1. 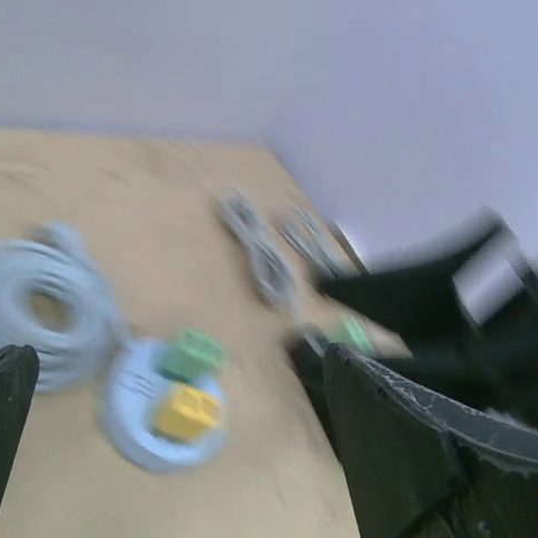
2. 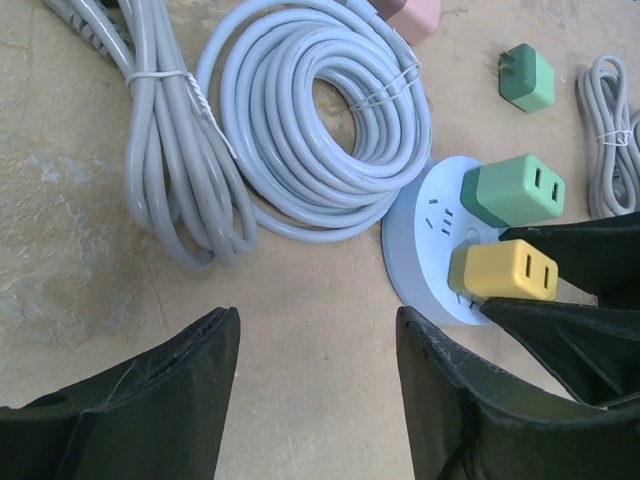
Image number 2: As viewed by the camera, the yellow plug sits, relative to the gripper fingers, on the right.
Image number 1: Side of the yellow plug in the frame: left.
